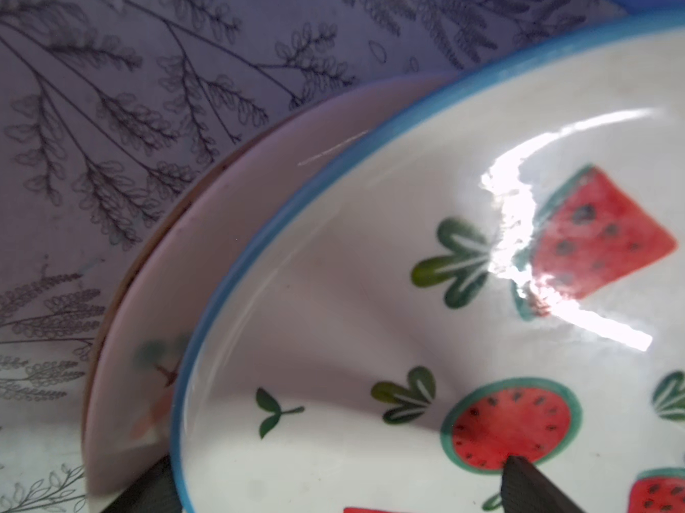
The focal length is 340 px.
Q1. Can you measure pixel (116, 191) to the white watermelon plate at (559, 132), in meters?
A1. Approximately 0.10 meters.

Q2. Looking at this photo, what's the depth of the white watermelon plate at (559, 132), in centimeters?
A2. About 6 centimeters.

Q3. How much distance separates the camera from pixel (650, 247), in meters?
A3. I'd estimate 0.08 meters.

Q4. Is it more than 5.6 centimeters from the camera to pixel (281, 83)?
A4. yes

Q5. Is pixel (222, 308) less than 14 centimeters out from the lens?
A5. yes

